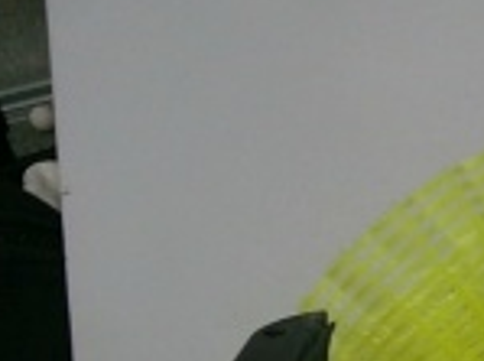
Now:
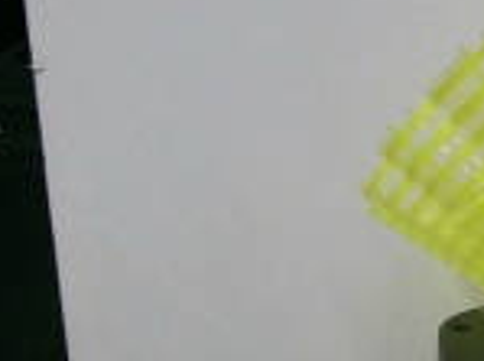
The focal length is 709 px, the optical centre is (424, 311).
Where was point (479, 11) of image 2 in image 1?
[412, 175]
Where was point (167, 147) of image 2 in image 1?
[170, 256]
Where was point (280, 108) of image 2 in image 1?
[262, 233]
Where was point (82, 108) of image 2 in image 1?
[100, 223]
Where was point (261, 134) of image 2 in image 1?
[246, 251]
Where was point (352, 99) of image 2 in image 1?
[318, 229]
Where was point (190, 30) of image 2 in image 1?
[192, 173]
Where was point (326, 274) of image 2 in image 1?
hidden
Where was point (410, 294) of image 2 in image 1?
out of view
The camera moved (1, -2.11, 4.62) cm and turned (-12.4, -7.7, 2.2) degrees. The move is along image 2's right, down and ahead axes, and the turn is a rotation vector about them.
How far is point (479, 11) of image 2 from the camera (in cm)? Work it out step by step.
Match in image 1: (412, 175)
Lens distortion: small
With the camera's turn undone = (412, 175) rotated by (12.4, 7.7, -2.2) degrees = (502, 3)
Parallax in x = 502 - 479 = 23 px
Pixels from centre = 502 - 424 = 78 px
Depth = (focal length * move right - pixels from centre * move ahead) / parallax = (709 * 1 - 78 * 4.62) / 23 = (709 - 360.36) / 23 = 348.64 / 23 = 15.2 cm
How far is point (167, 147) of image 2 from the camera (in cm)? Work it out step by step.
Match in image 1: (170, 256)
Lens distortion: small
With the camera's turn undone = (170, 256) rotated by (12.4, 7.7, -2.2) degrees = (261, 110)
Parallax in x = 261 - 167 = 94 px
Pixels from centre = 261 - 424 = -163 px
Depth = (focal length * move right - pixels from centre * move ahead) / parallax = (709 * 1 - (-163) * 4.62) / 94 = (709 - (-753.06)) / 94 = 1462.06 / 94 = 15.6 cm
